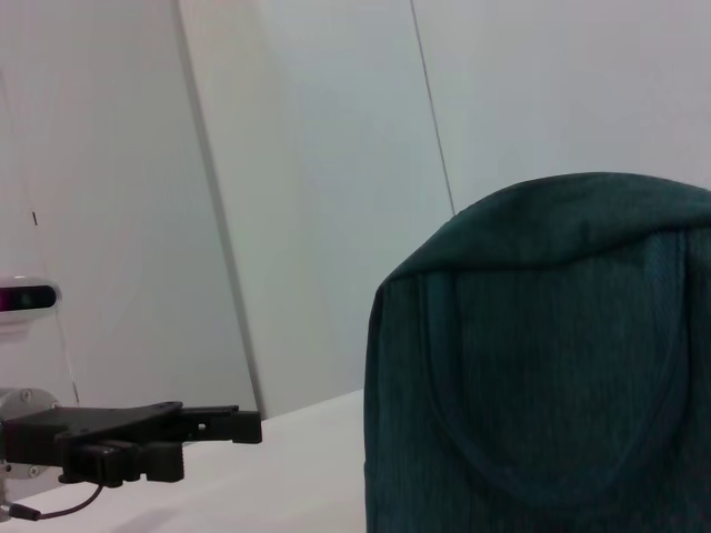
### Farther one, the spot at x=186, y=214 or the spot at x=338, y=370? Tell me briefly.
Looks like the spot at x=186, y=214.

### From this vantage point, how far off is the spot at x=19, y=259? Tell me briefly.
Close to 110.6 cm.

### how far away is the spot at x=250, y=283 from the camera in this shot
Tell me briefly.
Roughly 122.6 cm from the viewpoint.

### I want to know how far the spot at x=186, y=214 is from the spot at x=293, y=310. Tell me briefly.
About 29.4 cm, straight-line.

